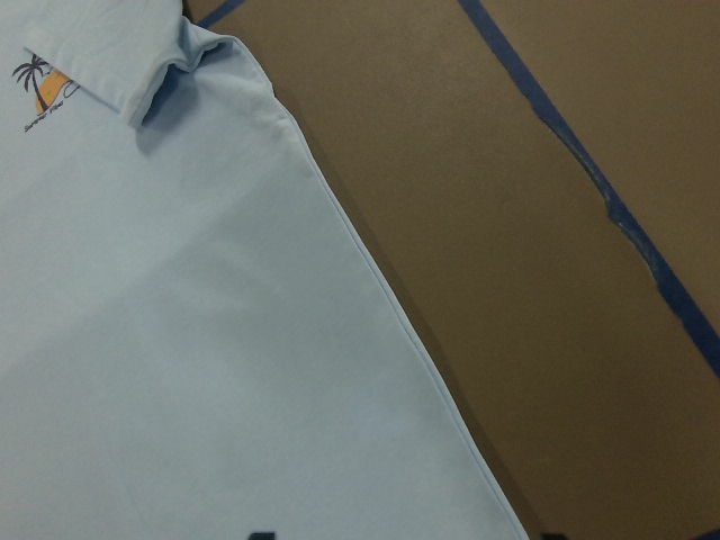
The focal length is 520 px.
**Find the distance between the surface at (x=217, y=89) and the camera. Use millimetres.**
Roughly 344 mm.

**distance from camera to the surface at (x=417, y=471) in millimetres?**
Somewhere near 257 mm.

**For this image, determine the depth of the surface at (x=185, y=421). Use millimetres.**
About 302 mm.

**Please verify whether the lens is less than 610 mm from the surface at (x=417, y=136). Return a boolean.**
True

